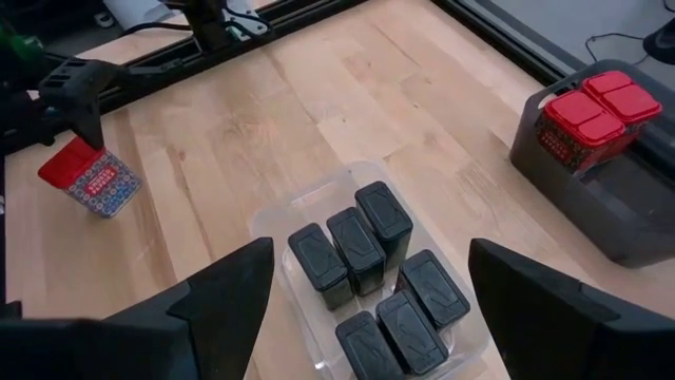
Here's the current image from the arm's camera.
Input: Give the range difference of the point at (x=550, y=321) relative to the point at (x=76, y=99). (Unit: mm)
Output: about -222 millimeters
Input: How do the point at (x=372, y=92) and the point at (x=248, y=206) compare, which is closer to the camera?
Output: the point at (x=248, y=206)
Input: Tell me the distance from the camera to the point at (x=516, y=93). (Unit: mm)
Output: about 468 millimeters
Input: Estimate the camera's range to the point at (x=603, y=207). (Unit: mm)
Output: about 318 millimeters
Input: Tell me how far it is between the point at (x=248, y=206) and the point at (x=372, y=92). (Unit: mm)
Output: about 241 millimeters
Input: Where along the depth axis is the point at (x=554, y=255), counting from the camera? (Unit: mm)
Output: about 352 millimeters
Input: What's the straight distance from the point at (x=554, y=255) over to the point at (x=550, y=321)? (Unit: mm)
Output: about 336 millimeters
